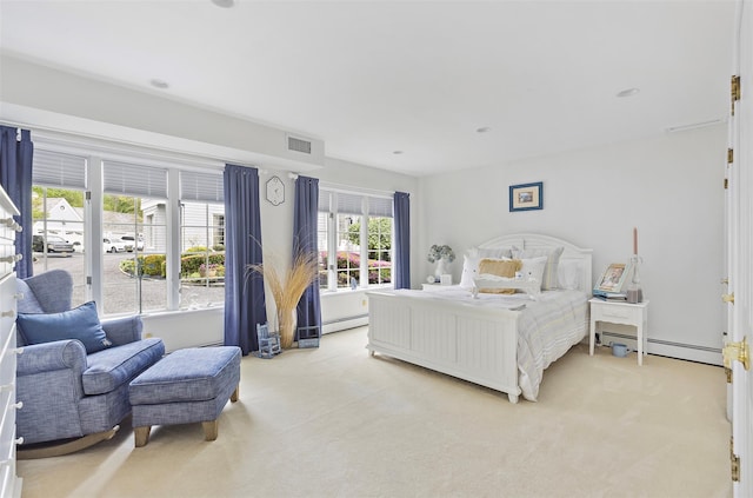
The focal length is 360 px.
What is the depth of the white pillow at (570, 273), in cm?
425.0
